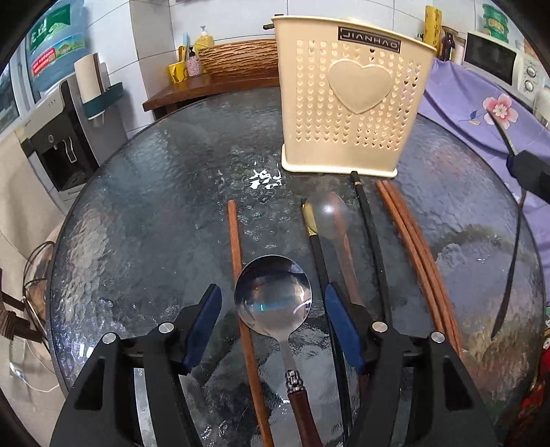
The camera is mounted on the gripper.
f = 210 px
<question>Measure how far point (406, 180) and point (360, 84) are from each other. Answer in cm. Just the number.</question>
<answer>12.8</answer>
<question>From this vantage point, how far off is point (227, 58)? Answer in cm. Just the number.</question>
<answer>52.1</answer>
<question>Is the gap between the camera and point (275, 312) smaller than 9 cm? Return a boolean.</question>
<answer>False</answer>
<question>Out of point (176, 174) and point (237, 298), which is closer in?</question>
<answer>point (237, 298)</answer>
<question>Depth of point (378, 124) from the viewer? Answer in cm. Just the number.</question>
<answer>16.2</answer>
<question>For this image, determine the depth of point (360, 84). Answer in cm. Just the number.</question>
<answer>13.0</answer>
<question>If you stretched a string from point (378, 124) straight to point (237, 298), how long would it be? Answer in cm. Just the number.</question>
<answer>18.8</answer>
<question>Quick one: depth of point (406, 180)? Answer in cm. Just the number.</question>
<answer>20.6</answer>
